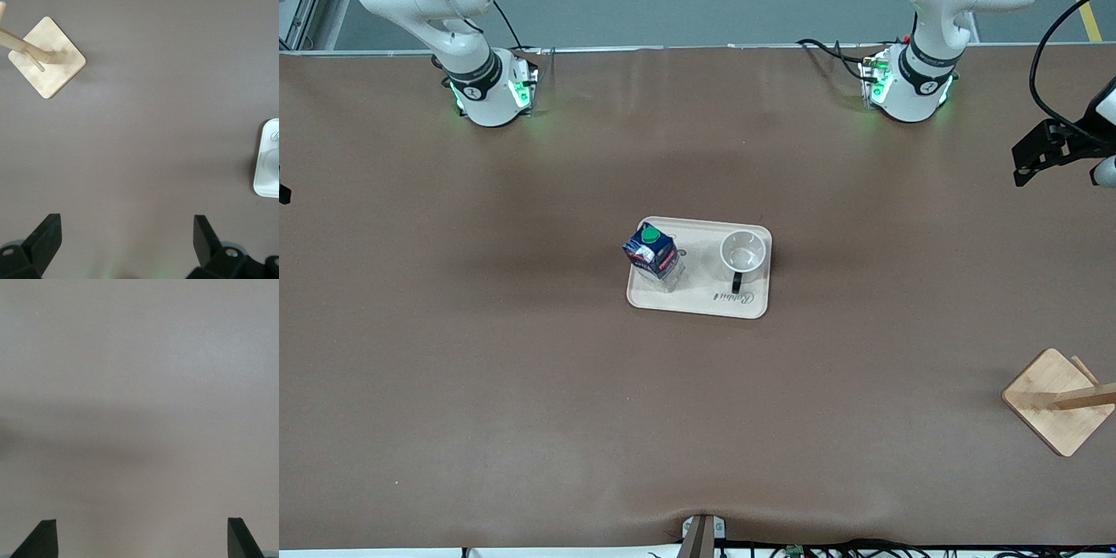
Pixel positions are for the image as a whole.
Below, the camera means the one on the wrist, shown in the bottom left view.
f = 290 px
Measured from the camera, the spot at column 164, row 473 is 63.9 cm away.
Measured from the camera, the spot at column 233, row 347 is 58.3 cm away.
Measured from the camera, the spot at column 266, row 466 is 61.2 cm away.
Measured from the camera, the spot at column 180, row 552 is 66.3 cm away.
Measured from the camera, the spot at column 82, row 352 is 61.9 cm away.
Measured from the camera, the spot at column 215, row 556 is 65.5 cm away.
